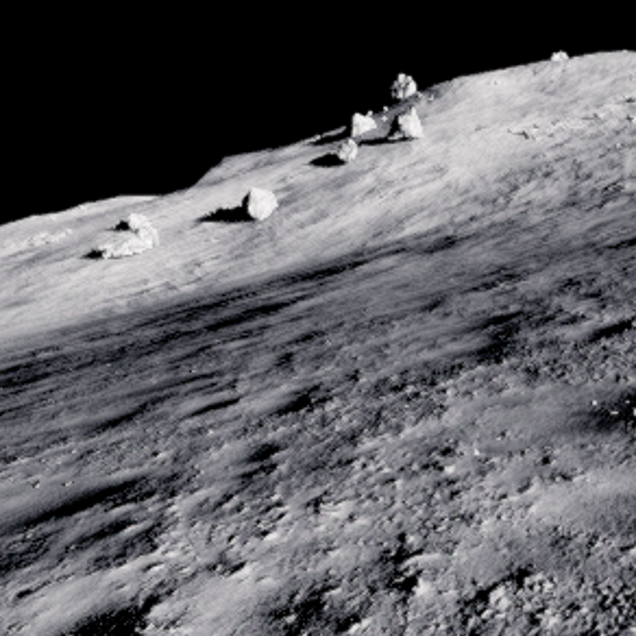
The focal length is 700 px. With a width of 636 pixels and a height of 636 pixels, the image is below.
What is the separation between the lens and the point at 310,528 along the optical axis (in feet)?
12.9

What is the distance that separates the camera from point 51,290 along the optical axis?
133ft

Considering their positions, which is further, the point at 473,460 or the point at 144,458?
the point at 144,458

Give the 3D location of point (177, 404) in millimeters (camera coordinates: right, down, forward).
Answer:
(-1597, 987, 7757)

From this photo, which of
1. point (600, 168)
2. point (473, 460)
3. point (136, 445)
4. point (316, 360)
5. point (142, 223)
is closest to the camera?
point (473, 460)

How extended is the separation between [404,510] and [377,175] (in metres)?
48.3

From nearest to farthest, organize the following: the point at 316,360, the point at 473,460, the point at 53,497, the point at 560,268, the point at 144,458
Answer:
the point at 473,460 → the point at 53,497 → the point at 144,458 → the point at 316,360 → the point at 560,268

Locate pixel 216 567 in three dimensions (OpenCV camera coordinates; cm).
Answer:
(-55, 134, 365)

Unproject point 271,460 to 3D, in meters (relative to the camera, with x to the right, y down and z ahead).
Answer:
(-0.36, 1.08, 5.16)

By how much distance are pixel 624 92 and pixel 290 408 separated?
215 ft

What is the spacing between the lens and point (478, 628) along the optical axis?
280 cm

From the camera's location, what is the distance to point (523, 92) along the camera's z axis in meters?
72.7

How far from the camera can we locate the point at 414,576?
10.7 ft

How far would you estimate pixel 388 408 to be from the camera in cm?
598

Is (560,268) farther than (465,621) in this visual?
Yes

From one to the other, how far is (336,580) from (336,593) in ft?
0.38

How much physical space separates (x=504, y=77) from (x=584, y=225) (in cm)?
6529

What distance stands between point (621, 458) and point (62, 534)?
3.52 m

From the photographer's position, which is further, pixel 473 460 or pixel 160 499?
pixel 160 499

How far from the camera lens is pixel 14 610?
3540 millimetres

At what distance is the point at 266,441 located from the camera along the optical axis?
5.69 meters

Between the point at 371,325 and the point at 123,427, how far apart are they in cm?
470

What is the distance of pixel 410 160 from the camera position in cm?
5299
